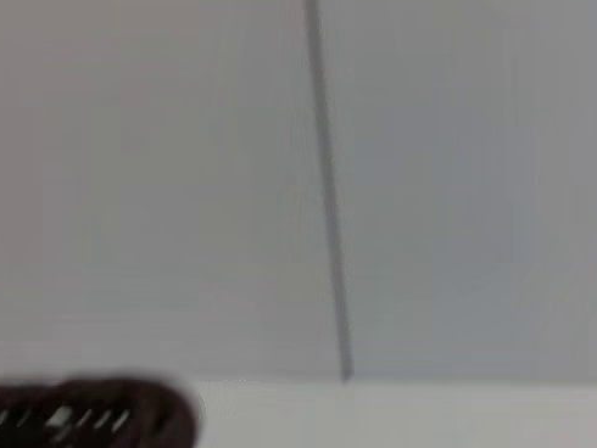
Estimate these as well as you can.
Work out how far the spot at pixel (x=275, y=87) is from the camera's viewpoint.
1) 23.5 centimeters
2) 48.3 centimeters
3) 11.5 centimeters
2
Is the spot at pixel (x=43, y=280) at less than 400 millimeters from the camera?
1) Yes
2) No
2
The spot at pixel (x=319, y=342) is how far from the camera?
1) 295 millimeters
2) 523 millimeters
2
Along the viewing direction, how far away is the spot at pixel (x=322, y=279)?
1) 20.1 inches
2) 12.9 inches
1
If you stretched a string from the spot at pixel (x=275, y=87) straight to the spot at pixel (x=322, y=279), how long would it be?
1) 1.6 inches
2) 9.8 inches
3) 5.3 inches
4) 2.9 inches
3
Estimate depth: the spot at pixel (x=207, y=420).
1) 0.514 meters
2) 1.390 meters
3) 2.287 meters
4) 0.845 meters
1
